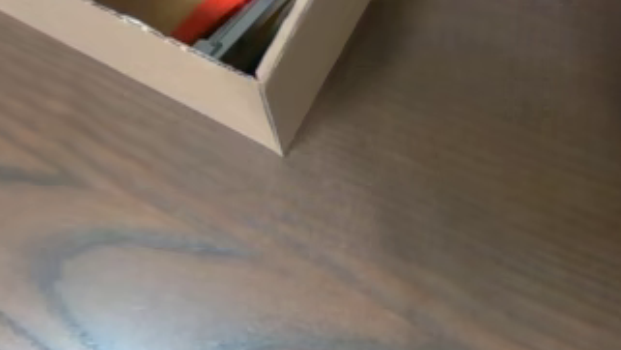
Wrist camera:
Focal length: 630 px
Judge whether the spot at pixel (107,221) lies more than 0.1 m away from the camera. Yes
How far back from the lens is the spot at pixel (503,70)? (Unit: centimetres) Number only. 29.7
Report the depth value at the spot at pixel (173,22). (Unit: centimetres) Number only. 30.3
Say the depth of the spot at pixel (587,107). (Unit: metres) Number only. 0.293
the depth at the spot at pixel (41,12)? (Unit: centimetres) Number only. 25.8
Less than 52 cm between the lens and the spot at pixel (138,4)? Yes
